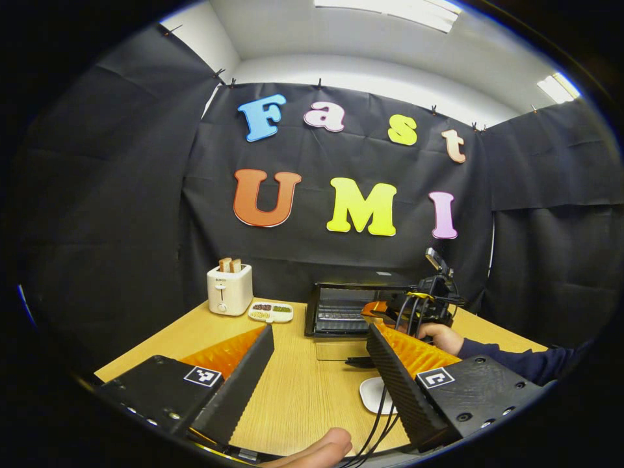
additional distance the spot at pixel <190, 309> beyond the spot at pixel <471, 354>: 58.7 centimetres
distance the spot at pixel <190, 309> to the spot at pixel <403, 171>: 131.6 centimetres
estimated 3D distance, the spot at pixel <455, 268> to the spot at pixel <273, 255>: 93.0 centimetres
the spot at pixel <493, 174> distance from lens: 86.1 centimetres
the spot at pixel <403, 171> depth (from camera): 97.0 centimetres
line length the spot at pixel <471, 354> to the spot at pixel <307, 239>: 77.1 centimetres
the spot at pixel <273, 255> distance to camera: 88.0 centimetres
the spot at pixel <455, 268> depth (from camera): 89.6 centimetres
